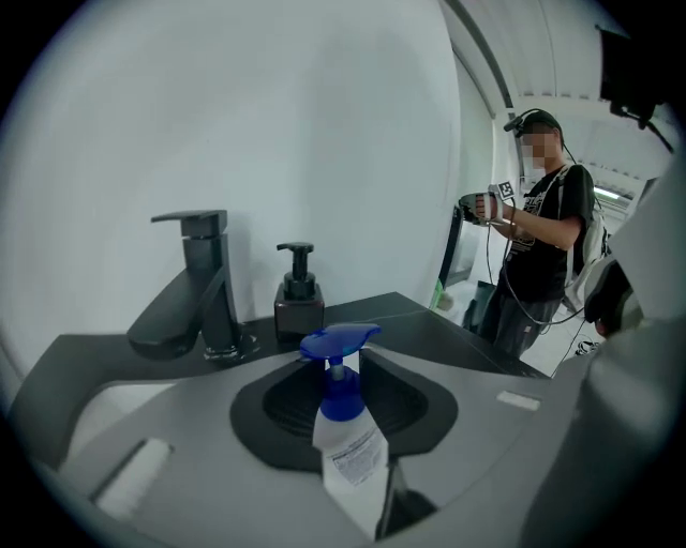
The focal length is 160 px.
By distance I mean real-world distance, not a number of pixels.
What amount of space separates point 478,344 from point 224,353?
419 mm

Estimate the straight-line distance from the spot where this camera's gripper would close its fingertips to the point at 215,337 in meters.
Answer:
0.173

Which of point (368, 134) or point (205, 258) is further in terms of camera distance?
point (368, 134)

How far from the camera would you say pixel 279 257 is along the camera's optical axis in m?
0.249

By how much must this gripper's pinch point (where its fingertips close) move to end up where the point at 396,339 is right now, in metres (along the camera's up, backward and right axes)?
(-0.061, -0.147, 0.080)

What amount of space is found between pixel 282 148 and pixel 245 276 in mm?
203

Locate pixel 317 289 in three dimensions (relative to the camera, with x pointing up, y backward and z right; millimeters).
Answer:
(-26, -246, -41)

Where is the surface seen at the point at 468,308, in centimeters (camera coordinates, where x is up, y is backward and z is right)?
(-31.6, -119.4, 108.5)

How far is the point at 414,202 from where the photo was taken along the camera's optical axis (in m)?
0.389

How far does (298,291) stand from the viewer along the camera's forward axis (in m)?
0.212

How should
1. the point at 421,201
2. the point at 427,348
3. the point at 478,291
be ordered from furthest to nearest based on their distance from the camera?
the point at 478,291 → the point at 421,201 → the point at 427,348

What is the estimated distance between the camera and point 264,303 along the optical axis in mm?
258

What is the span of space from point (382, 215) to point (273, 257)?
0.792ft

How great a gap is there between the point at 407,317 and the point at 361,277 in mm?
133

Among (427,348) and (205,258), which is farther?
(427,348)

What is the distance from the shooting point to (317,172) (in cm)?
23.8

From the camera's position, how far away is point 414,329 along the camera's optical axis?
287mm

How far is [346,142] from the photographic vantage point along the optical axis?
245mm

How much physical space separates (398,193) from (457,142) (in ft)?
1.365

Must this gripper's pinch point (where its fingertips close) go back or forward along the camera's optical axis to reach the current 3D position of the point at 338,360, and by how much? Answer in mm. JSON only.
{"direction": "back", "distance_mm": 22}

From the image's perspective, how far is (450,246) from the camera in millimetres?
1178

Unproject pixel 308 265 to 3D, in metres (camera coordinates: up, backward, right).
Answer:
(0.012, -0.283, -0.065)

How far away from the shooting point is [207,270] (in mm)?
132

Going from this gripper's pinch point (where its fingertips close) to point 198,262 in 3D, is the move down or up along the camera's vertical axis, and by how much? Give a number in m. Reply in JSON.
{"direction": "up", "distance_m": 0.063}

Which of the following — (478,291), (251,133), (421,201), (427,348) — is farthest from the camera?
(478,291)

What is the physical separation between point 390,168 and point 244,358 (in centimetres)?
43.8

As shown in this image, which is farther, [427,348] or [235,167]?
[427,348]
